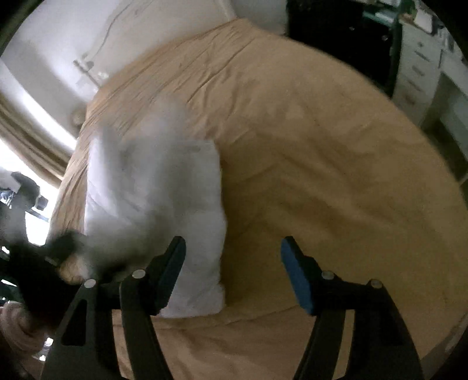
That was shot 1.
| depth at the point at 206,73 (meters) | 0.564 |
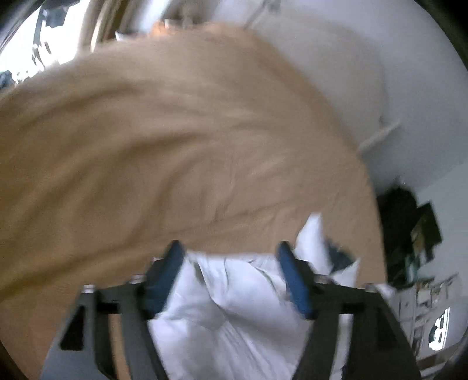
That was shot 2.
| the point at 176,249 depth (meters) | 0.100 |
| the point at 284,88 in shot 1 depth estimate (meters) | 0.414 |
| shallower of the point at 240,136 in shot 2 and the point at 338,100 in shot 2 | point at 240,136 in shot 2 |
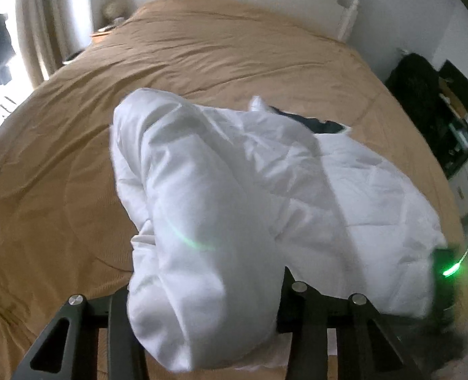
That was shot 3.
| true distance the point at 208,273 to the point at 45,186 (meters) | 0.332 |
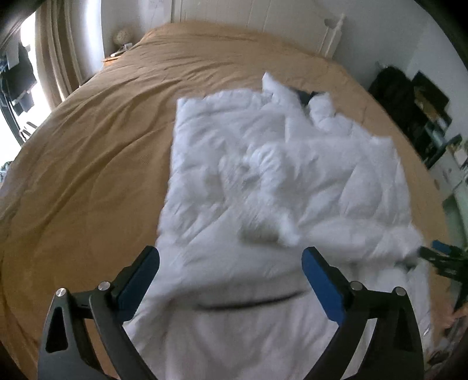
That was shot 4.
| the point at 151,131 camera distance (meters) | 0.274 |
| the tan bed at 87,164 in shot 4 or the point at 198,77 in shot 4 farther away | point at 198,77 in shot 4 |
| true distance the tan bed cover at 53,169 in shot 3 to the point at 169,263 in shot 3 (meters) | 0.326 |
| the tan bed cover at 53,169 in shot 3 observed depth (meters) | 0.245 |
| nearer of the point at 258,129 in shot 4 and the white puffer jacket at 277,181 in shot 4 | white puffer jacket at 277,181 in shot 4 |
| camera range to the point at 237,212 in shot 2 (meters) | 0.239 |
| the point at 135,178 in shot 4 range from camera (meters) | 0.226 |
